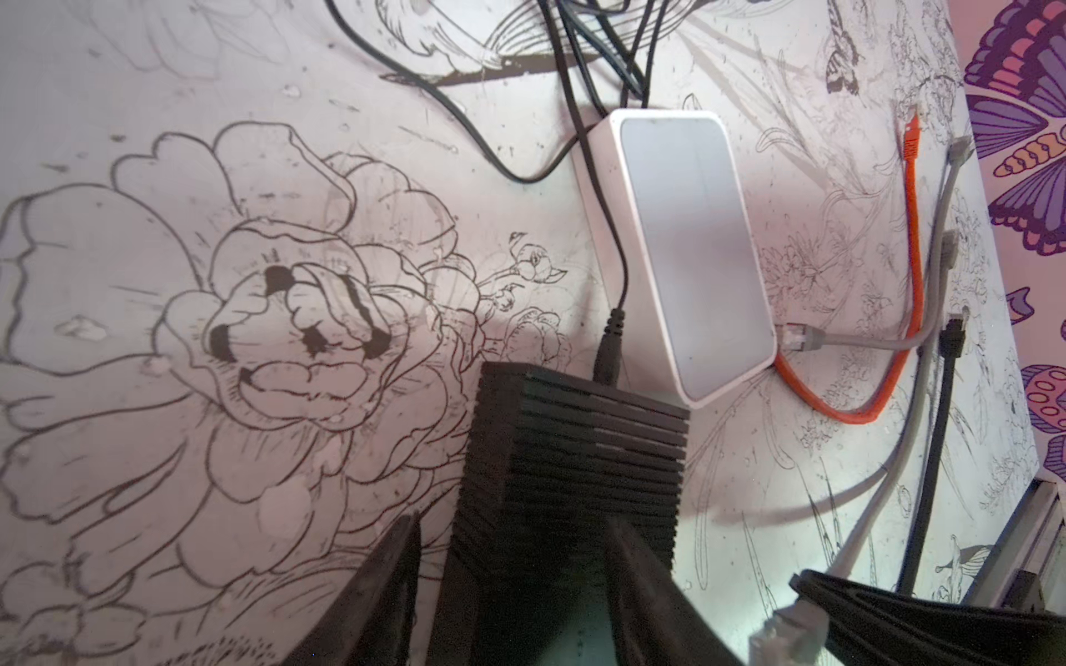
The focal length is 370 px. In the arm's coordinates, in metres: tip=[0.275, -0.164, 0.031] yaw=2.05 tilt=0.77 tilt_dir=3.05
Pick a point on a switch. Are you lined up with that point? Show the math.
Switch: at (576, 450)
Spot straight below the gripper: (508, 541)
Error right in the image ~ 0.017 m
Error up in the image ~ 0.020 m
Image right, in the arm's axes = (cos(yaw), sin(yaw)) = (cos(2.05), sin(2.05)) = (-0.461, 0.887)
Image up, in the arm's axes = (-sin(yaw), cos(yaw)) = (-0.887, -0.461)
Move = error right * image right + error up * image up = 0.017 * (-0.461, 0.887) + 0.020 * (-0.887, -0.461) = (-0.026, 0.006) m
New position = tip + move = (0.275, -0.164) + (-0.026, 0.006) = (0.249, -0.158) m
Distance to move = sqrt((-0.026)**2 + 0.006**2) = 0.027 m
Lined up (within 0.02 m)? 0.027 >= 0.02, so no
